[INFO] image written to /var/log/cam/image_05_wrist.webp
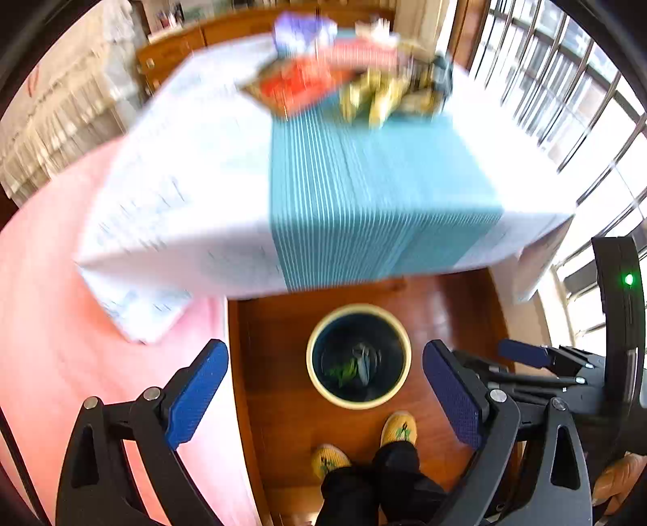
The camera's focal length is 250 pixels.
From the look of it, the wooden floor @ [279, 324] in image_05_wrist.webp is 0.809 m from the camera.
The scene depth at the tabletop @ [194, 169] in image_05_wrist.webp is 0.212 m.
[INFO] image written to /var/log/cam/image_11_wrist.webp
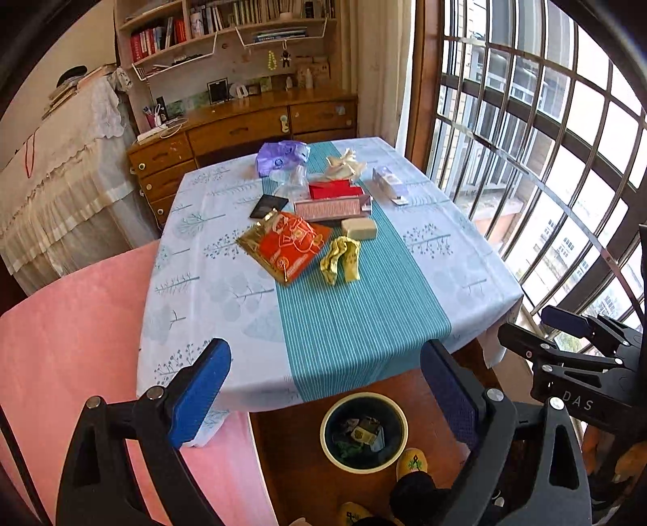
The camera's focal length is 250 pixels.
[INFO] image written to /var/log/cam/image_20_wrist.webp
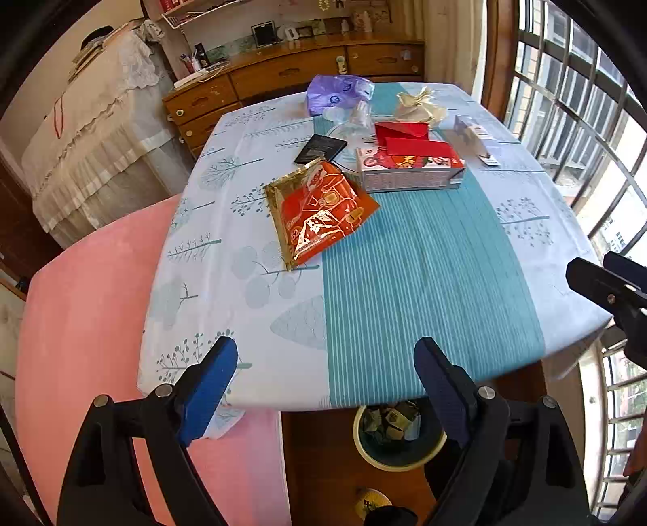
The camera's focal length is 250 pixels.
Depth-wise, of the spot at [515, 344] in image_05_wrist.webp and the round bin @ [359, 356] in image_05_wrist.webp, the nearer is the spot at [515, 344] in image_05_wrist.webp.
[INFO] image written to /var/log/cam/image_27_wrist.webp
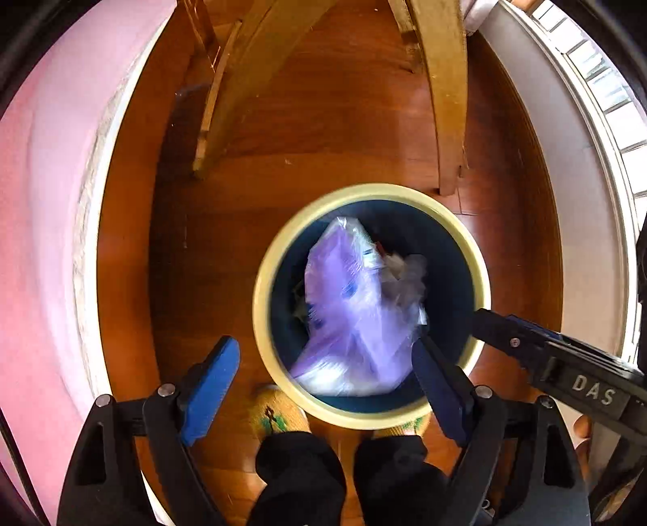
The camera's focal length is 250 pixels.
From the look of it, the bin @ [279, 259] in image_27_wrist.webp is 0.214 m from the camera.
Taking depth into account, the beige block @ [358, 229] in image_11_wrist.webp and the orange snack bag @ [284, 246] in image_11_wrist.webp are 0.125 m apart.
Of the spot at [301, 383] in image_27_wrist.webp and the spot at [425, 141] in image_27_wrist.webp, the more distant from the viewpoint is the spot at [425, 141] in image_27_wrist.webp.
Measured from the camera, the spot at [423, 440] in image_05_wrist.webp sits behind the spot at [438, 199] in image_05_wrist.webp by 0.457 m.
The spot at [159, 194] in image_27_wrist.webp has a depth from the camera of 0.440 m.
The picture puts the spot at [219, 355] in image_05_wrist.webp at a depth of 0.100 m.
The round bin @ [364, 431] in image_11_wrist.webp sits 0.741 m from the camera.
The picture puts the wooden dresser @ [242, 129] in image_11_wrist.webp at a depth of 0.977 m.
